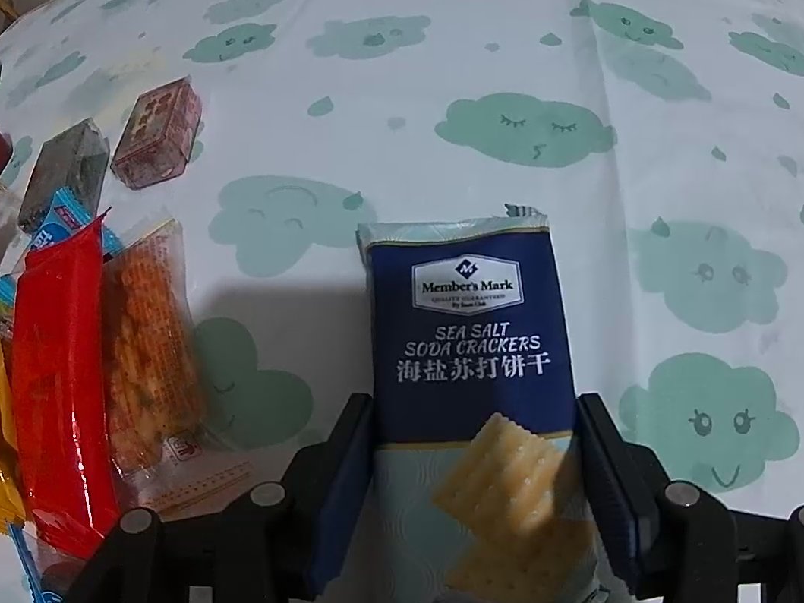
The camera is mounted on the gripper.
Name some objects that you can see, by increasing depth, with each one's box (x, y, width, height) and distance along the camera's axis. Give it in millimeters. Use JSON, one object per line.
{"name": "orange snack in clear wrapper", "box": [102, 221, 103, 255], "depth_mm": 110}
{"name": "red small box", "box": [111, 78, 90, 111], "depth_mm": 154}

